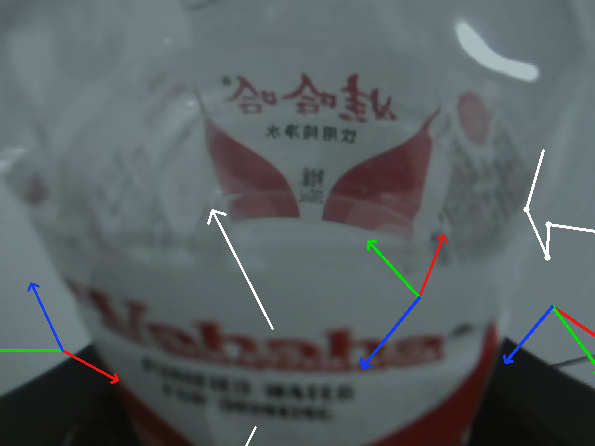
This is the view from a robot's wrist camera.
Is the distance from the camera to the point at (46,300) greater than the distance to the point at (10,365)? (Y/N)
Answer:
Y.
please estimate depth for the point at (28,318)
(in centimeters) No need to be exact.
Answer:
31
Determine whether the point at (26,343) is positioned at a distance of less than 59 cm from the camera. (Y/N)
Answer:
Y.
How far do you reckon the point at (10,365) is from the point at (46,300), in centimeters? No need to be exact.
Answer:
6
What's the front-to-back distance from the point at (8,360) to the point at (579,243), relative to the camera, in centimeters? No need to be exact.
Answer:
6
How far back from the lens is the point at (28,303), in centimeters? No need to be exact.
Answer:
31
